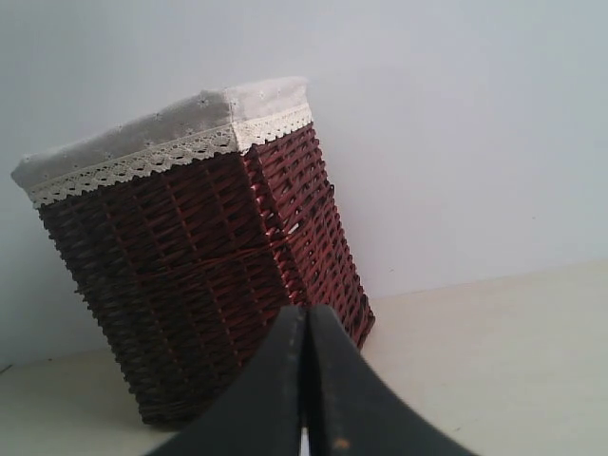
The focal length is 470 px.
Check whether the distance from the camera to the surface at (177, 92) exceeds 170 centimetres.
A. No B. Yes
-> A
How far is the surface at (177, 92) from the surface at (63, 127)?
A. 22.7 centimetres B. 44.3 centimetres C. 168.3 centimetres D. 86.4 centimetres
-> A
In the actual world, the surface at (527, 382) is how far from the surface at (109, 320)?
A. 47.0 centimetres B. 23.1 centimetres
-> A
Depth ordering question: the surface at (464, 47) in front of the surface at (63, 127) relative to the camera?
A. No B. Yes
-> B
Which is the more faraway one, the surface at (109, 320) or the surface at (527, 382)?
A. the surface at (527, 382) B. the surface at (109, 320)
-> B
